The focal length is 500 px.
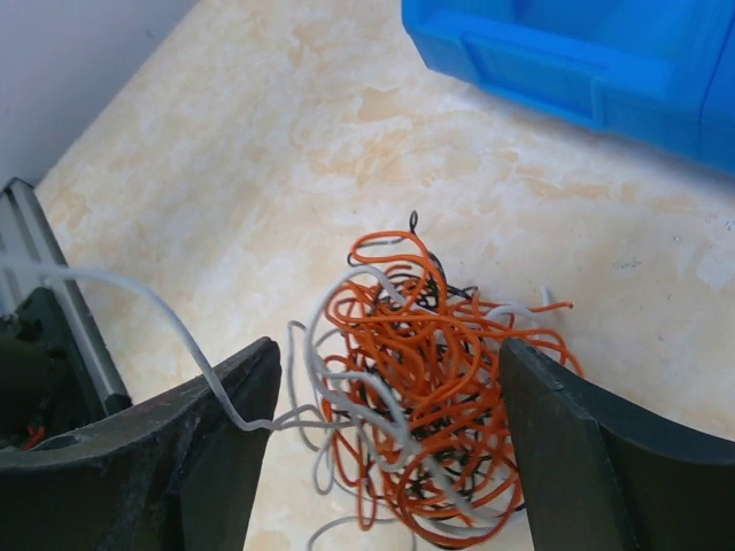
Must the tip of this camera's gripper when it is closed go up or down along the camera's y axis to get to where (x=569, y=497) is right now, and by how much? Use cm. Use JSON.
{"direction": "down", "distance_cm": 2.0}

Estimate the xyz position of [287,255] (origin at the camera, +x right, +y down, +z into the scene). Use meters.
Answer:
(-0.047, -0.012, 0.305)

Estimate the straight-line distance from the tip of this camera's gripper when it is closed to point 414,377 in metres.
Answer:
0.026

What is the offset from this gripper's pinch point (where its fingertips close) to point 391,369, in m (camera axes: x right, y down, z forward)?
(0.001, 0.011, 0.025)

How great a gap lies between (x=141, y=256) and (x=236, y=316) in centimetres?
12.4

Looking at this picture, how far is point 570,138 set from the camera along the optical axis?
0.238 meters

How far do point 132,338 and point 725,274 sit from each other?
0.343 metres

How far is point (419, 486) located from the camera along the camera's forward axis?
0.173 meters

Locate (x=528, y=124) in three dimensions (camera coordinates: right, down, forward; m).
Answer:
(0.085, -0.079, 0.254)

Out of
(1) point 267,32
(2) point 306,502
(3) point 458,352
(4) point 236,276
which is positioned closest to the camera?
(3) point 458,352

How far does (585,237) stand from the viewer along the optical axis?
0.700 ft

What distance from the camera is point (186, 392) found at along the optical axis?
10.3cm

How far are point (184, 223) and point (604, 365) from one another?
30.1cm

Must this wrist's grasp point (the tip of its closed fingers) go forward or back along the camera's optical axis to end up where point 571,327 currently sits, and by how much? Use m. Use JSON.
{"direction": "forward", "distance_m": 0.052}

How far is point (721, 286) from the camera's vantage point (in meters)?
0.178

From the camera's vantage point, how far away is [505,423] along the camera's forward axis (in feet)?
0.542

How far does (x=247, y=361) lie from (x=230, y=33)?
427mm

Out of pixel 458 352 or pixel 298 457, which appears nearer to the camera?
pixel 458 352

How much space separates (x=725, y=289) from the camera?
177mm

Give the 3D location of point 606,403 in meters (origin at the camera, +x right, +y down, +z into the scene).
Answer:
(0.045, 0.024, 0.089)

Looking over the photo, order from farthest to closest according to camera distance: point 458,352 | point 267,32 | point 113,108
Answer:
point 113,108 > point 267,32 > point 458,352

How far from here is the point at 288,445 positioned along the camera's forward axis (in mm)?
248

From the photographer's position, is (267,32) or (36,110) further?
(36,110)

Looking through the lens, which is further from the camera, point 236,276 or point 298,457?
point 236,276

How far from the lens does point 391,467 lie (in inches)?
6.49

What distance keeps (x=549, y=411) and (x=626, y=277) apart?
0.122m

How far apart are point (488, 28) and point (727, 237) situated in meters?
0.134
